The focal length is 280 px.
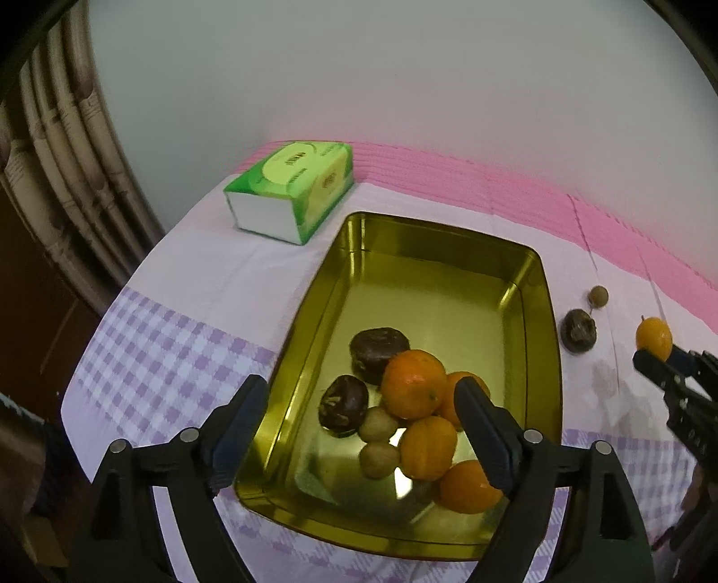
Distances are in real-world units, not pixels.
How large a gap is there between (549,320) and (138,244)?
1.206 meters

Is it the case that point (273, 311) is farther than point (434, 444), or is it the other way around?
point (273, 311)

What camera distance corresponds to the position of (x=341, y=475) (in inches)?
6.17

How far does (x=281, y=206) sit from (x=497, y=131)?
0.352m

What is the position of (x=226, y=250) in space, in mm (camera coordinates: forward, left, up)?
(281, 150, 59)

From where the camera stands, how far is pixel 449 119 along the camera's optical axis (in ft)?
1.145

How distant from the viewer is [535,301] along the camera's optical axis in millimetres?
201

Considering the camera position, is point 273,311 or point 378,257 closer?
point 273,311

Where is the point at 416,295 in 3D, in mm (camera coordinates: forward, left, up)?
(238, -49, 7)

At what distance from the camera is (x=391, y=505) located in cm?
14.4

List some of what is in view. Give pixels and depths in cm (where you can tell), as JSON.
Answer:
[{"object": "gold tin box", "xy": [449, 251], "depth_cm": 24.2}, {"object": "pink band", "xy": [516, 180]}, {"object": "dark brown fruit", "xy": [578, 331], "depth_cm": 19.1}, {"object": "green tissue box", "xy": [292, 191], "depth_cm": 23.9}, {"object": "small tan fruit", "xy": [598, 296]}]

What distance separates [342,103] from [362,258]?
32.1 cm

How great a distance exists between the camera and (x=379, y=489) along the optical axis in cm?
15.0

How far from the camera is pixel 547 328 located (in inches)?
6.75

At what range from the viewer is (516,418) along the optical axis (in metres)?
0.172

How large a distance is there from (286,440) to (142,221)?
105.8cm

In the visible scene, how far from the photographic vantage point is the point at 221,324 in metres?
0.223
